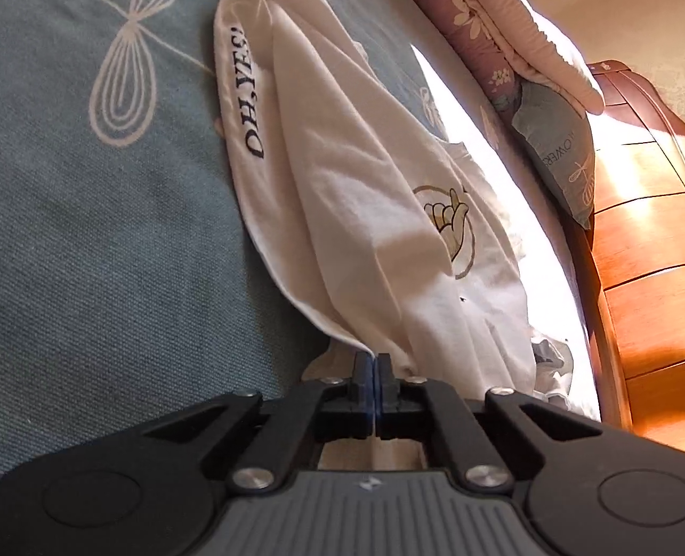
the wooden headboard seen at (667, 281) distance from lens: 780 mm
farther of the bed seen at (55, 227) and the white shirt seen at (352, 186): the white shirt
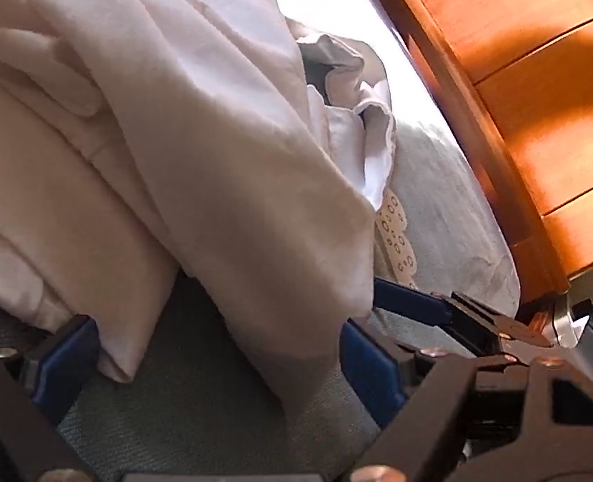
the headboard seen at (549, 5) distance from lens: 835 mm
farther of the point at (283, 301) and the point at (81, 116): the point at (283, 301)
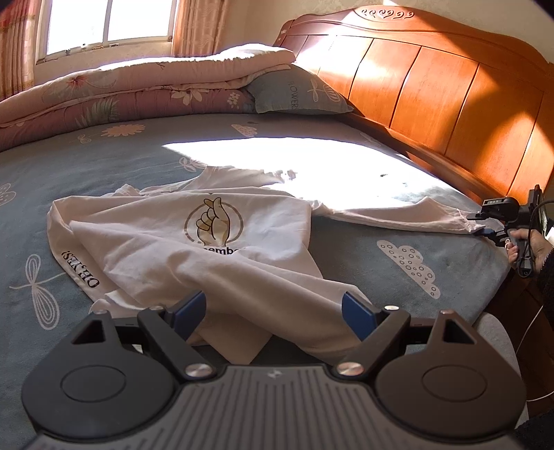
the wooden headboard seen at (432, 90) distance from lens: 687 mm
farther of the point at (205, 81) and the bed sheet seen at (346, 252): the point at (205, 81)
